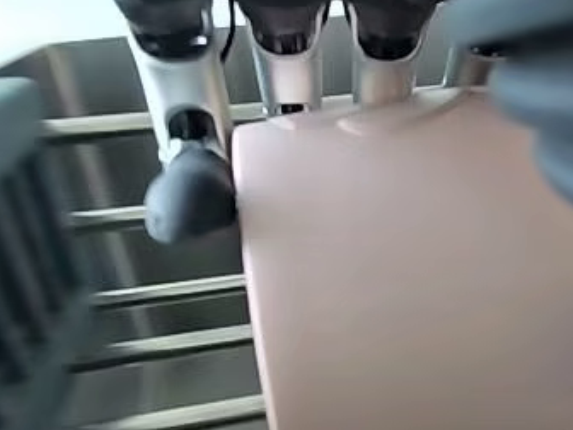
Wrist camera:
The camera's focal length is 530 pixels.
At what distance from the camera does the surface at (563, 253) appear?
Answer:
Estimated at 8.9 cm.
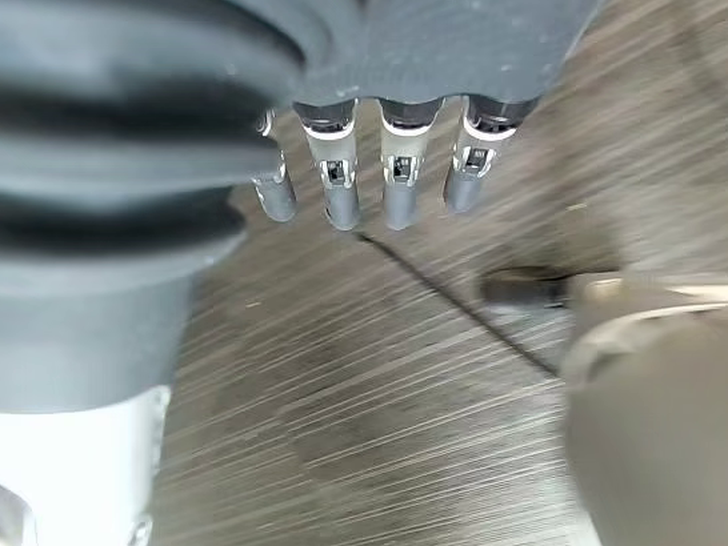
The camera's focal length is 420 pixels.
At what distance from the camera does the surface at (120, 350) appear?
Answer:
Estimated at 6.8 cm.
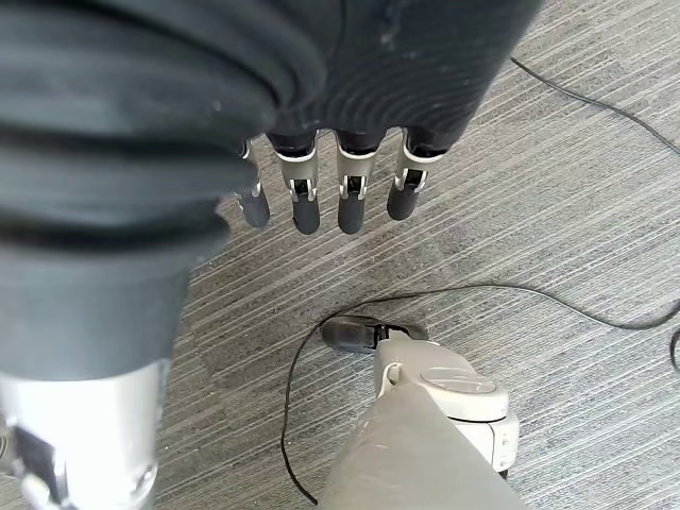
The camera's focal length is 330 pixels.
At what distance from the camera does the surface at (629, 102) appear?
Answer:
Estimated at 58.2 cm.
